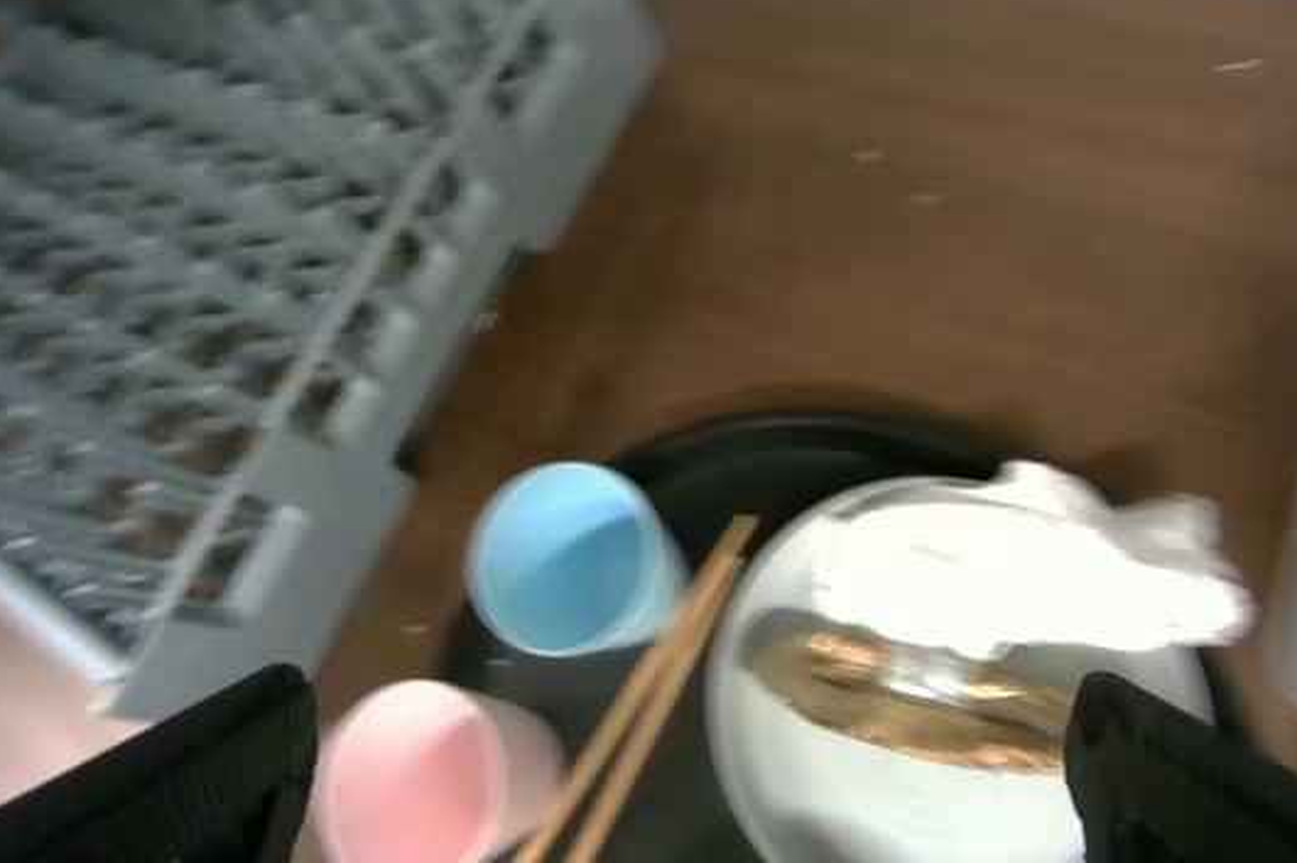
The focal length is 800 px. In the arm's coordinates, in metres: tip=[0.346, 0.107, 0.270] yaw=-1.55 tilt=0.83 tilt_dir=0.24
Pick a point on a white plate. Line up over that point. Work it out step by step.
White plate: pixel (837, 800)
Spot straight below the gripper: (835, 725)
Offset right in the picture: about -0.003 m
Offset up in the picture: about -0.029 m
Picture right, in the arm's axes = (cos(yaw), sin(yaw)) = (cos(-1.55), sin(-1.55)) = (0.021, -1.000)
Picture up, in the arm's axes = (-sin(yaw), cos(yaw)) = (1.000, 0.021)
Move = offset right * picture right + offset up * picture up = -0.003 * (0.021, -1.000) + (-0.029) * (1.000, 0.021) = (-0.029, 0.002) m
New position = tip + move = (0.346, 0.107) + (-0.029, 0.002) = (0.317, 0.109) m
Distance to move = sqrt((-0.029)^2 + 0.002^2) = 0.029 m
Lined up before moving (within 0.02 m)? 0.029 >= 0.02, so no
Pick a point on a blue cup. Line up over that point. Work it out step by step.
Blue cup: pixel (577, 577)
Spot straight below the gripper: (835, 725)
Offset right in the picture: about -0.111 m
Offset up in the picture: about 0.062 m
Picture right, in the arm's axes = (cos(yaw), sin(yaw)) = (cos(-1.55), sin(-1.55)) = (0.021, -1.000)
Picture up, in the arm's axes = (-sin(yaw), cos(yaw)) = (1.000, 0.021)
Move = offset right * picture right + offset up * picture up = -0.111 * (0.021, -1.000) + 0.062 * (1.000, 0.021) = (0.060, 0.112) m
New position = tip + move = (0.346, 0.107) + (0.060, 0.112) = (0.406, 0.219) m
Distance to move = sqrt(0.060^2 + 0.112^2) = 0.127 m
Lined up before moving (within 0.02 m)? 0.127 >= 0.02, so no
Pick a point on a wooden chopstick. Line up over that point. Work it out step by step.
Wooden chopstick: pixel (663, 668)
Spot straight below the gripper: (835, 725)
Offset right in the picture: about -0.080 m
Offset up in the picture: about 0.025 m
Picture right, in the arm's axes = (cos(yaw), sin(yaw)) = (cos(-1.55), sin(-1.55)) = (0.021, -1.000)
Picture up, in the arm's axes = (-sin(yaw), cos(yaw)) = (1.000, 0.021)
Move = offset right * picture right + offset up * picture up = -0.080 * (0.021, -1.000) + 0.025 * (1.000, 0.021) = (0.023, 0.081) m
New position = tip + move = (0.346, 0.107) + (0.023, 0.081) = (0.369, 0.188) m
Distance to move = sqrt(0.023^2 + 0.081^2) = 0.084 m
Lined up before moving (within 0.02 m)? 0.084 >= 0.02, so no
